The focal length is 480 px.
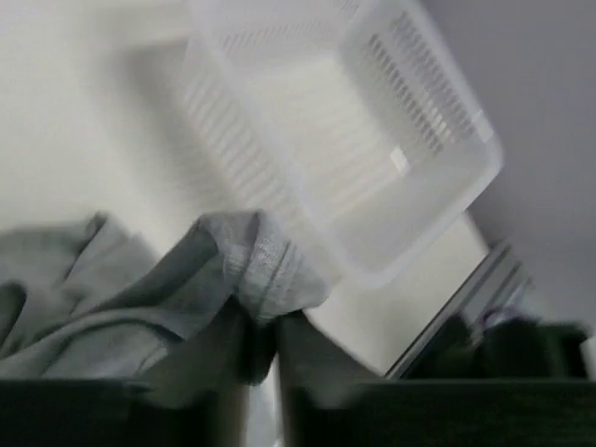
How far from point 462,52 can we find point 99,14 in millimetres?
479

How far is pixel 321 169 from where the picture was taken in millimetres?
518

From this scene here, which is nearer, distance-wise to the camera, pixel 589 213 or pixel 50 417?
pixel 50 417

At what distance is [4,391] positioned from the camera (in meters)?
0.03

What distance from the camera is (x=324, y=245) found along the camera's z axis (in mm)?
335

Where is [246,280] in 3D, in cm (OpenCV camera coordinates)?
(-1.3, 1.4, 12.0)

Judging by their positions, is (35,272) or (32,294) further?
(35,272)

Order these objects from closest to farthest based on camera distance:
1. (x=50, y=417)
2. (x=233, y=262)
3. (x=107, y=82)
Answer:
(x=50, y=417), (x=233, y=262), (x=107, y=82)

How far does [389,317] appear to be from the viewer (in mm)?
507

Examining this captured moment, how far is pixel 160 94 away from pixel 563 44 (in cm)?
49.3

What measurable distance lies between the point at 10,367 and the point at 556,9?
2.200ft

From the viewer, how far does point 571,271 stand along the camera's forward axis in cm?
69.7

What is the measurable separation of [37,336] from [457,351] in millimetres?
392

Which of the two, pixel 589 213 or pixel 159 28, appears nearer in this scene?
pixel 159 28

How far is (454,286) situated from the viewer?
1.992 ft

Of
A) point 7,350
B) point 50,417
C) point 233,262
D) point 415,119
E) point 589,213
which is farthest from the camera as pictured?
point 589,213

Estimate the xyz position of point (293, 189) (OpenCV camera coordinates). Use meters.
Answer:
(-0.004, -0.023, 0.331)

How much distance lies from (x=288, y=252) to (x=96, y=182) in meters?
0.27

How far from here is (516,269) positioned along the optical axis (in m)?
0.72

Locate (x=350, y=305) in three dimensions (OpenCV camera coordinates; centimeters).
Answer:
(5.1, 8.1, 47.5)

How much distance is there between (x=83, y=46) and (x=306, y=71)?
26.1 cm

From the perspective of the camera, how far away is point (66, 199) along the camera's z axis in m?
0.33

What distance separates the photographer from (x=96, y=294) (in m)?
0.28
